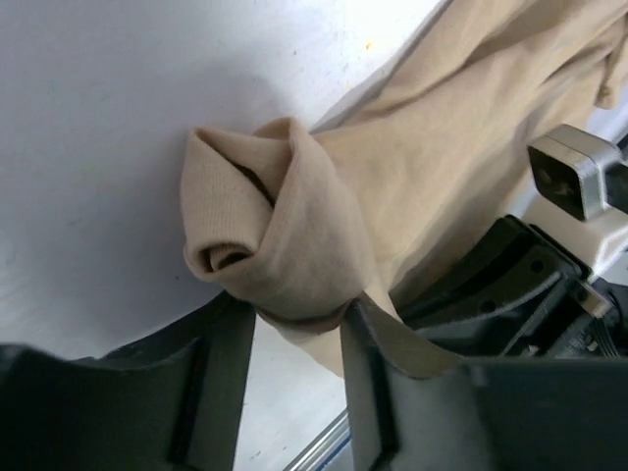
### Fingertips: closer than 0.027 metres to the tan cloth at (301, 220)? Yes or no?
No.

